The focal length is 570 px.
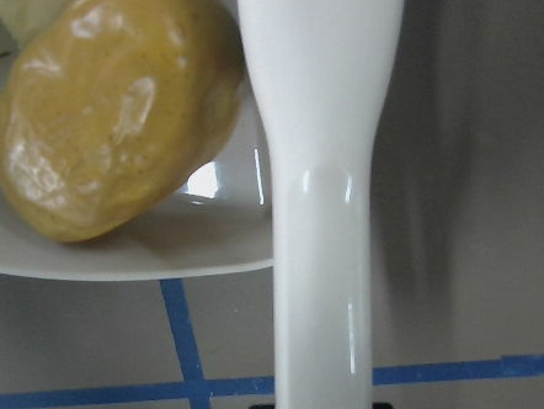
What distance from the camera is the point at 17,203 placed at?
202 millimetres

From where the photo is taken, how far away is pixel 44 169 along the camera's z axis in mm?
188

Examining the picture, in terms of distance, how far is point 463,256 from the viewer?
0.230 meters

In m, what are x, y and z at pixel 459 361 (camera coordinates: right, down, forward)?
(0.083, 0.069, 0.247)

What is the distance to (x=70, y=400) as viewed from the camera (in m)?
0.274

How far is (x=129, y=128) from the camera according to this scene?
17.5 centimetres

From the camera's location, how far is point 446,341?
9.62 inches

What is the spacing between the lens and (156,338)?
257 millimetres

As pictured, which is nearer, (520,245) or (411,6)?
(411,6)

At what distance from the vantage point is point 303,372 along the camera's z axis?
13.6 cm

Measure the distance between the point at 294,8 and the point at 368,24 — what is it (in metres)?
0.018

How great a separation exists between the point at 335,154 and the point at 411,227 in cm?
10.2

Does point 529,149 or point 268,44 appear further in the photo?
point 529,149

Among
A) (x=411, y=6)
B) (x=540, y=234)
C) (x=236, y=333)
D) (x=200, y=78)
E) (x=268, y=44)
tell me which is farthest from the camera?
(x=236, y=333)

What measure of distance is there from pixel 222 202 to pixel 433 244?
8.7cm

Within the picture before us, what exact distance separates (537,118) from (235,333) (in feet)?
0.490

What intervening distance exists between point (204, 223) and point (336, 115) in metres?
0.108

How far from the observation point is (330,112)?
135 millimetres

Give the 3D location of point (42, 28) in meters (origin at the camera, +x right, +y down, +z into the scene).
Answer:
(-0.080, -0.061, 0.204)

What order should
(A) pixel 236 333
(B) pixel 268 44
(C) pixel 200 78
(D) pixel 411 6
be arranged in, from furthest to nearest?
1. (A) pixel 236 333
2. (D) pixel 411 6
3. (C) pixel 200 78
4. (B) pixel 268 44

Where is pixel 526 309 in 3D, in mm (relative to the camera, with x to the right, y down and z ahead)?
(106, 44, 236)

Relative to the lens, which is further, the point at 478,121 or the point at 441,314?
the point at 441,314

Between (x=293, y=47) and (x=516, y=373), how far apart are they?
189mm
